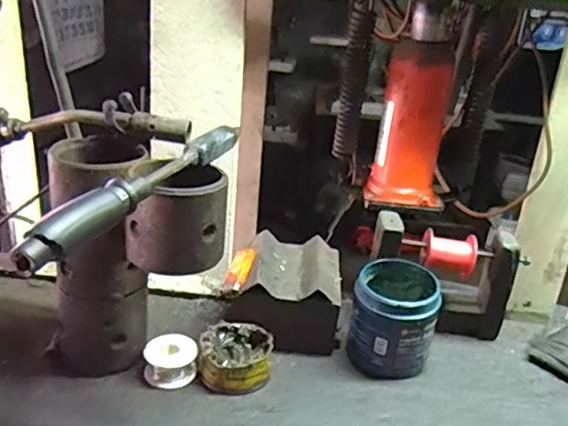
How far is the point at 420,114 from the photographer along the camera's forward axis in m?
0.895

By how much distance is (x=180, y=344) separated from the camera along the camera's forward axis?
0.610 metres

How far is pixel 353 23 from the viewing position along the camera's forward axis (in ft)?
2.996

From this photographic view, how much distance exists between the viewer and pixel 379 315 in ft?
1.972

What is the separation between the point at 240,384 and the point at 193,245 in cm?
17.4

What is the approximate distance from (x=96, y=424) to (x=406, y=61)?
65.1 cm

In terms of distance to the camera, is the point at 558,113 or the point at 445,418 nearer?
the point at 445,418

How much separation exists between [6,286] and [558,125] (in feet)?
3.167

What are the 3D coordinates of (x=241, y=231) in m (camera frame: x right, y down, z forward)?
(-0.090, 0.039, 1.199)

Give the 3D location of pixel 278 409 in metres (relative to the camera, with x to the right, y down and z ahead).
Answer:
(-0.006, 0.198, 0.575)

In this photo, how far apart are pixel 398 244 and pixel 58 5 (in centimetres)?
214.6

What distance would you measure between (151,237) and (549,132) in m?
0.865

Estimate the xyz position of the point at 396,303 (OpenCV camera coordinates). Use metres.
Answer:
(0.117, 0.094, 0.594)

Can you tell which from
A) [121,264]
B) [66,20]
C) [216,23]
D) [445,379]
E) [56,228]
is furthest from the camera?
[66,20]

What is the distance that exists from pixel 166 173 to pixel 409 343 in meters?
0.314

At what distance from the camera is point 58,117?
23.68 inches

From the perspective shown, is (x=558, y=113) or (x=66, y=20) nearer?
(x=558, y=113)

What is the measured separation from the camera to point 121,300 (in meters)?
0.569

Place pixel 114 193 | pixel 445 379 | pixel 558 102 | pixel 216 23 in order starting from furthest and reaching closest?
1. pixel 558 102
2. pixel 216 23
3. pixel 445 379
4. pixel 114 193

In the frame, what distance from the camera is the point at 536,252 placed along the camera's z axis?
3.851 ft

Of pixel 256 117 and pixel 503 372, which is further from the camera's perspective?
pixel 256 117

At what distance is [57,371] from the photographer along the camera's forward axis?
59.1cm

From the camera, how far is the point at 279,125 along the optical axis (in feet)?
9.726
